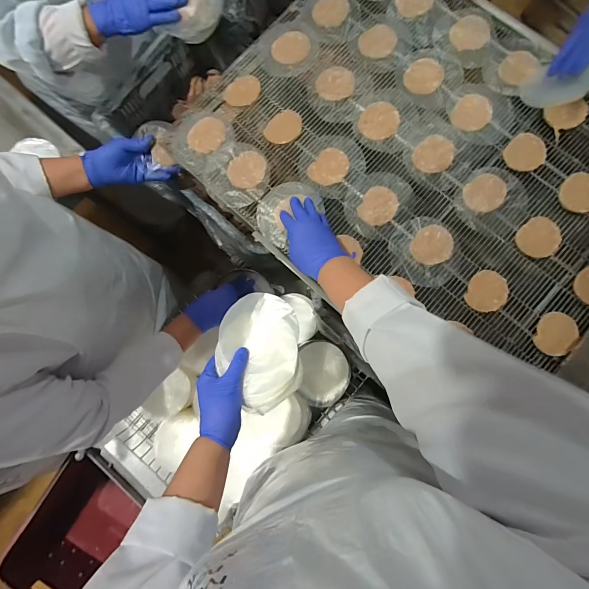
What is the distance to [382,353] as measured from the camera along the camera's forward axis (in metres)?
0.383

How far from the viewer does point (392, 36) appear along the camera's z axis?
62.5 cm

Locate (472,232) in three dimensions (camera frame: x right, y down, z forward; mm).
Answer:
(305, -106, 568)

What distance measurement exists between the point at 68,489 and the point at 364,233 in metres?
1.379

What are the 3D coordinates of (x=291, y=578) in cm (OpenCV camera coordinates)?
(-0.1, 14.3, 16.7)

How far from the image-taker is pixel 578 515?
186 mm

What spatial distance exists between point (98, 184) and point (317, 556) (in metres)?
0.734

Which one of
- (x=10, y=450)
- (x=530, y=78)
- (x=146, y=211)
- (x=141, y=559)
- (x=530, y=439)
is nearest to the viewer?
(x=530, y=439)

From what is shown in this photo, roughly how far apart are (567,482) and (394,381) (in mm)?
182

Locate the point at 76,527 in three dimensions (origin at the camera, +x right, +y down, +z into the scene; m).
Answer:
(-0.802, 0.858, 1.217)

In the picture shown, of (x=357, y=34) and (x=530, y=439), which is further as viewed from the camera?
(x=357, y=34)

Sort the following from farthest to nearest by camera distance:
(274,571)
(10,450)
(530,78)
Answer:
(530,78)
(10,450)
(274,571)

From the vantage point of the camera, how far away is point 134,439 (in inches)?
31.82

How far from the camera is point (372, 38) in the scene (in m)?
0.628

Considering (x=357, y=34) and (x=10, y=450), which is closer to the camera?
(x=10, y=450)

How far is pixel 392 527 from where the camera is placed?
0.203 metres

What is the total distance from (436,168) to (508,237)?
171mm

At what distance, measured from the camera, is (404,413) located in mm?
364

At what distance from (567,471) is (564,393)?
5.0 centimetres

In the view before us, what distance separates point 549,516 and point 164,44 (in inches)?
40.08

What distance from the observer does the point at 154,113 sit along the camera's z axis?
0.870m

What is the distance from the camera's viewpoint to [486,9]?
0.624 meters
